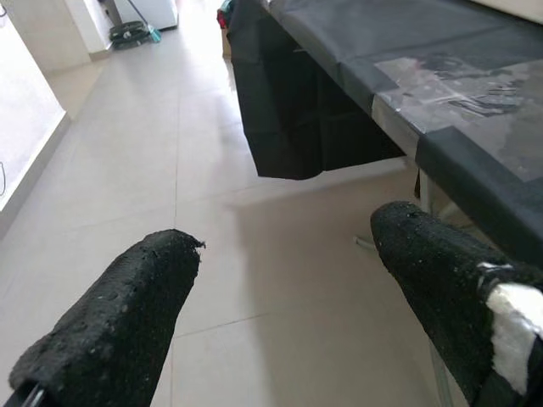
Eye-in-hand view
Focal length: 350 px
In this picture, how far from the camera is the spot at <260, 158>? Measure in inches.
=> Roughly 39.0 in.
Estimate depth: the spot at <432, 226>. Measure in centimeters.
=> I'd say 8.0 cm.
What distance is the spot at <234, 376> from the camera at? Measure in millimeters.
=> The depth is 816 mm.
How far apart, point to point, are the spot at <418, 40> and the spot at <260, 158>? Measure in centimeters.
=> Roughly 70.5 cm in a straight line.
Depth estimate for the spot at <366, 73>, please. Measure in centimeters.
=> The depth is 27.8 cm.
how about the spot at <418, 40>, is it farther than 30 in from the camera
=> no
